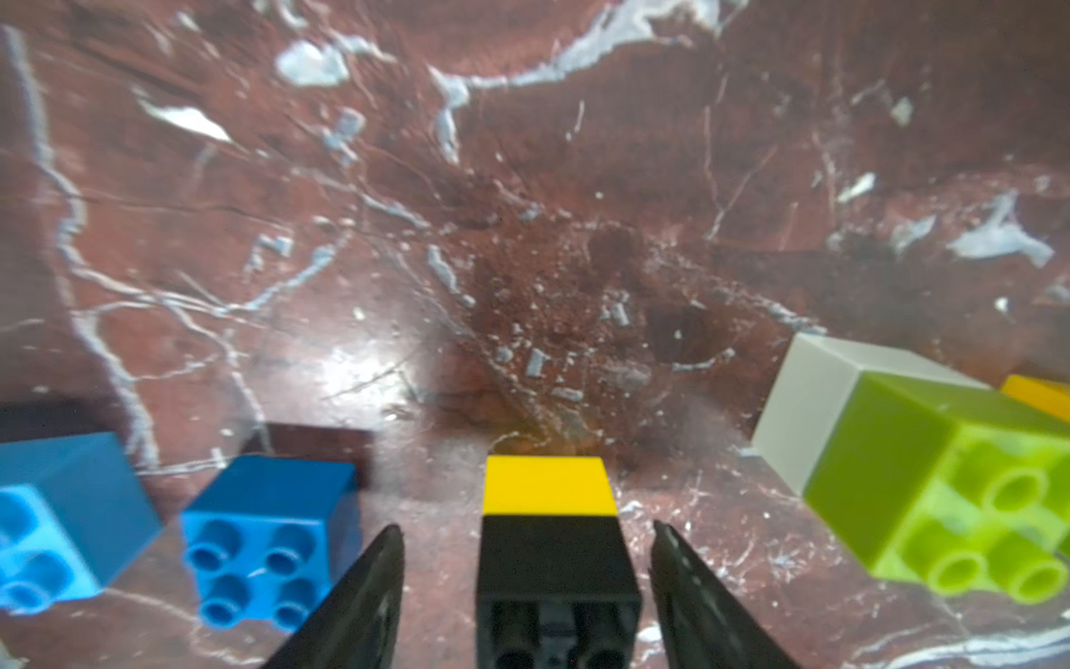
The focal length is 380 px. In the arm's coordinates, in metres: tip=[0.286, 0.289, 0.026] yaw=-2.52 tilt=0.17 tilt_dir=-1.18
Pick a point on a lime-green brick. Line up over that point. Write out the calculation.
Lime-green brick: at (938, 464)
Spot straight below the gripper: (527, 498)
Offset right in the image ≈ 0.067 m
Offset up in the image ≈ 0.038 m
Image right, in the arm's axes = (cos(yaw), sin(yaw)) = (cos(-2.52), sin(-2.52)) = (-0.813, -0.582)
Image up, in the arm's axes = (-sin(yaw), cos(yaw)) = (0.582, -0.813)
Move = offset right × image right + offset up × image up = 0.067 × (-0.813, -0.582) + 0.038 × (0.582, -0.813) = (-0.032, -0.070) m
Goal = tip + move = (0.286, 0.289) + (-0.032, -0.070) = (0.254, 0.219) m
Distance to move = √((-0.032)² + (-0.070)²) = 0.077 m
Lined up to begin with (within 0.02 m)? 0.077 ≥ 0.02, so no
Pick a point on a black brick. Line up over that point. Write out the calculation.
Black brick: at (555, 557)
Spot straight below the gripper: (527, 498)
Offset right in the image ≈ 0.004 m
Offset up in the image ≈ 0.014 m, ignoring height (the point only appears below the landing spot because of the viewpoint)
Image right, in the arm's axes = (cos(yaw), sin(yaw)) = (cos(-2.52), sin(-2.52)) = (-0.813, -0.582)
Image up, in the arm's axes = (-sin(yaw), cos(yaw)) = (0.582, -0.813)
Move = offset right × image right + offset up × image up = 0.004 × (-0.813, -0.582) + 0.014 × (0.582, -0.813) = (0.005, -0.014) m
Goal = tip + move = (0.286, 0.289) + (0.005, -0.014) = (0.291, 0.275) m
Distance to move = √(0.005² + (-0.014)²) = 0.015 m
Lined up to begin with (within 0.02 m)? 0.015 < 0.02, so yes
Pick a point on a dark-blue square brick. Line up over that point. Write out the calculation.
Dark-blue square brick: at (266, 538)
Spot straight below the gripper: (527, 498)
Offset right in the image ≈ -0.061 m
Offset up in the image ≈ 0.007 m, ignoring height (the point only appears below the landing spot because of the viewpoint)
Image right, in the arm's axes = (cos(yaw), sin(yaw)) = (cos(-2.52), sin(-2.52)) = (-0.813, -0.582)
Image up, in the arm's axes = (-sin(yaw), cos(yaw)) = (0.582, -0.813)
Move = offset right × image right + offset up × image up = -0.061 × (-0.813, -0.582) + 0.007 × (0.582, -0.813) = (0.054, 0.030) m
Goal = tip + move = (0.286, 0.289) + (0.054, 0.030) = (0.340, 0.319) m
Distance to move = √(0.054² + 0.030²) = 0.062 m
Lined up to begin with (within 0.02 m)? 0.062 ≥ 0.02, so no
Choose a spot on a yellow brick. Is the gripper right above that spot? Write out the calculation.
Yellow brick: at (546, 484)
Spot straight below the gripper: (527, 498)
Offset right in the image ≈ 0.004 m
Offset up in the image ≈ 0.017 m
Image right, in the arm's axes = (cos(yaw), sin(yaw)) = (cos(-2.52), sin(-2.52)) = (-0.813, -0.582)
Image up, in the arm's axes = (-sin(yaw), cos(yaw)) = (0.582, -0.813)
Move = offset right × image right + offset up × image up = 0.004 × (-0.813, -0.582) + 0.017 × (0.582, -0.813) = (0.007, -0.016) m
Goal = tip + move = (0.286, 0.289) + (0.007, -0.016) = (0.293, 0.273) m
Distance to move = √(0.007² + (-0.016)²) = 0.017 m
Lined up (within 0.02 m)? 0.017 < 0.02, so yes
